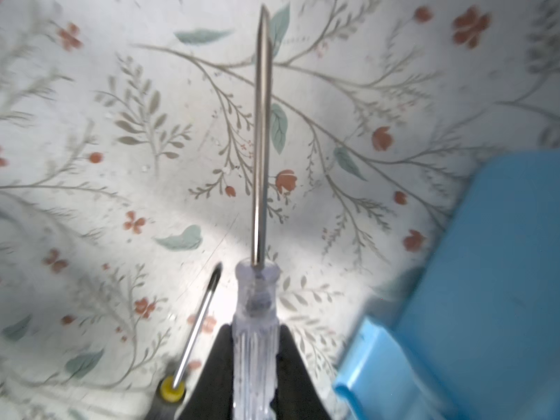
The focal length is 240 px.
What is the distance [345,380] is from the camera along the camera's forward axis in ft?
0.469

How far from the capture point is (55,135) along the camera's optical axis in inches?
4.50

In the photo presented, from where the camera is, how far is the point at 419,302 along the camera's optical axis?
5.31 inches

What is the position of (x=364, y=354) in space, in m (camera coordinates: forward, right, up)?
(0.138, 0.046, -0.075)

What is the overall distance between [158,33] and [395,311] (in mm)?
191

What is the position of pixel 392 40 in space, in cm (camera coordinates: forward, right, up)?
(11.9, 5.4, 7.7)

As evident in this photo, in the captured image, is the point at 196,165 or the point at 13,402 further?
the point at 13,402

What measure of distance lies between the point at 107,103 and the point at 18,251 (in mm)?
100

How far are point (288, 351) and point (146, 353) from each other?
12.1 cm

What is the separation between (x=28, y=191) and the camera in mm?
119

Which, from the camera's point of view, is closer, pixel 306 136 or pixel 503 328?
pixel 503 328

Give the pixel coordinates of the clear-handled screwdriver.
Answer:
(256,291)

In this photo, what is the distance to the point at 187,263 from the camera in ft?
0.436

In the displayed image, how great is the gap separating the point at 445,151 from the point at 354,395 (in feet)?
0.439

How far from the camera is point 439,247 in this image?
13.6cm

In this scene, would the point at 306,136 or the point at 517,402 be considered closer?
the point at 517,402

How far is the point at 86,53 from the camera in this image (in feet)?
0.355

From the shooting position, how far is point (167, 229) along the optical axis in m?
0.128
